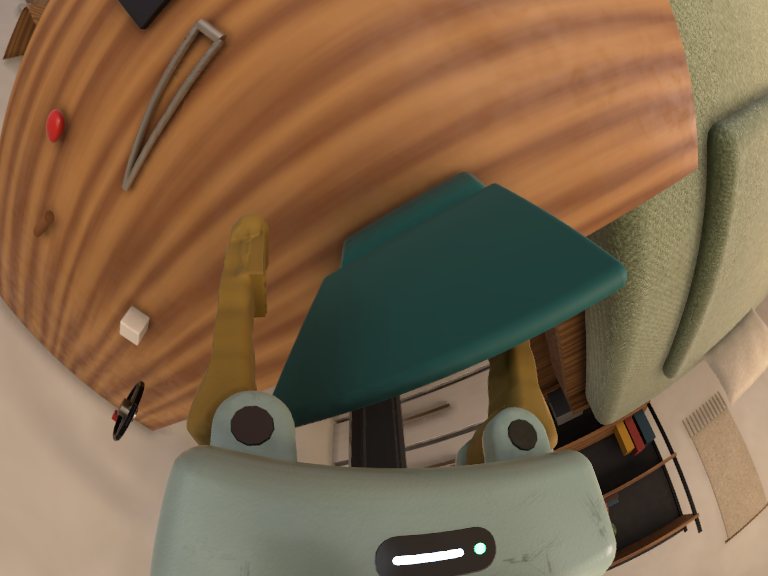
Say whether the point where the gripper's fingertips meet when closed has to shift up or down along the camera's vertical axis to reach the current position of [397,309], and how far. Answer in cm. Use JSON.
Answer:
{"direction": "down", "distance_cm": 2.2}

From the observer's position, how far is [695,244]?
439 mm

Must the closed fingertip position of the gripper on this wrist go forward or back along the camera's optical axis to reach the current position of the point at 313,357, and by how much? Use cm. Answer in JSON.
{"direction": "back", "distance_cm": 2.4}

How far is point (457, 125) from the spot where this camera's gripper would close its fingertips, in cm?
14.3

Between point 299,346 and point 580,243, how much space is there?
0.119 m

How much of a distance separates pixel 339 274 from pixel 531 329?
132 millimetres

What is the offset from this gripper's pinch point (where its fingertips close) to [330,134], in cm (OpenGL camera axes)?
(-3.8, 10.4, -6.4)

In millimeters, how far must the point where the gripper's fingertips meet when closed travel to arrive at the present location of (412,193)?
121

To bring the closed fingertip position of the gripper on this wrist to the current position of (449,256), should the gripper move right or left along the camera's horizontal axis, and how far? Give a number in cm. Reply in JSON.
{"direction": "right", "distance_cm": 2.9}

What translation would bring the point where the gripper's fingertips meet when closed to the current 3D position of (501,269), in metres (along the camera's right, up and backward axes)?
(0.040, -0.008, 0.048)

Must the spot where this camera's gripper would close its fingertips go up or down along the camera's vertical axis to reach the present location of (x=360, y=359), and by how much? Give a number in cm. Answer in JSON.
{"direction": "down", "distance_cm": 3.7}

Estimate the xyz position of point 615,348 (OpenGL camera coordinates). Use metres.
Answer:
(0.758, -0.198, -0.727)

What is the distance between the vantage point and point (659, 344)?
697 mm

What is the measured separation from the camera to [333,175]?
0.722 ft

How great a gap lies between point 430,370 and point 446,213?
0.355 feet

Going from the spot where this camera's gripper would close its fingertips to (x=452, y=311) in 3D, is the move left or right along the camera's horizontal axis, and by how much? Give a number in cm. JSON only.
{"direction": "right", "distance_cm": 2.3}

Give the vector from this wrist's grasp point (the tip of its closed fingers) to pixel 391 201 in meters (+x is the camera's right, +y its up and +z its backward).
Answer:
(0.009, 0.059, -0.102)

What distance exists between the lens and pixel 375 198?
0.770ft

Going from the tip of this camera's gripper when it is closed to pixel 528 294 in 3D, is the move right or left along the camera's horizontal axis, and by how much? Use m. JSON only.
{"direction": "right", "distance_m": 0.041}

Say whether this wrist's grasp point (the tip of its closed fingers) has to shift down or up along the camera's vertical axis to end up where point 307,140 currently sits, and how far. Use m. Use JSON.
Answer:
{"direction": "up", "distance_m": 0.101}
